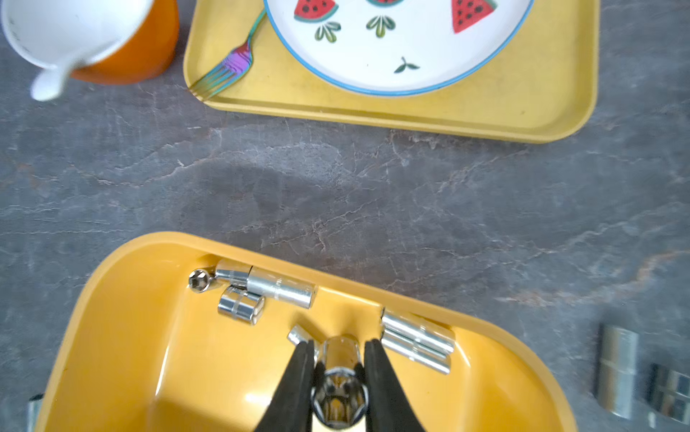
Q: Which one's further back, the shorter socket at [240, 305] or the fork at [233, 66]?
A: the fork
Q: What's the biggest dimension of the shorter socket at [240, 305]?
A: 30 millimetres
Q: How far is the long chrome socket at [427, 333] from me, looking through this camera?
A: 155 millimetres
